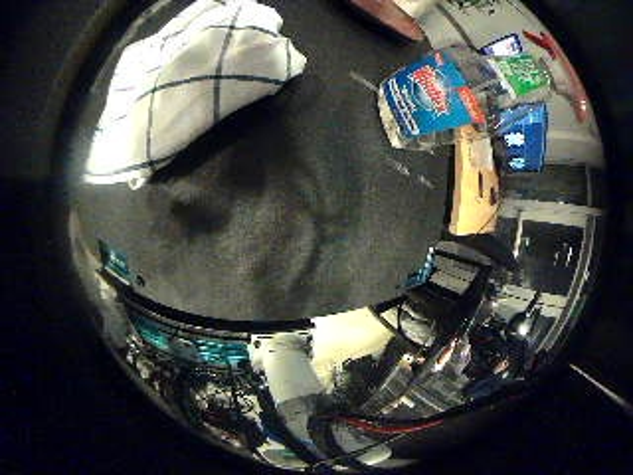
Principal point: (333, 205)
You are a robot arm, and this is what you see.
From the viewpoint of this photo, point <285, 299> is 14.2 centimeters away.
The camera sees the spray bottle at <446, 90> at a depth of 9.4 centimeters.
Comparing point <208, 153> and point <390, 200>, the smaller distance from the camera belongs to point <208, 153>.
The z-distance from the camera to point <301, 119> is 14.0 centimeters.
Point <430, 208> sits 25.2 centimeters from the camera.
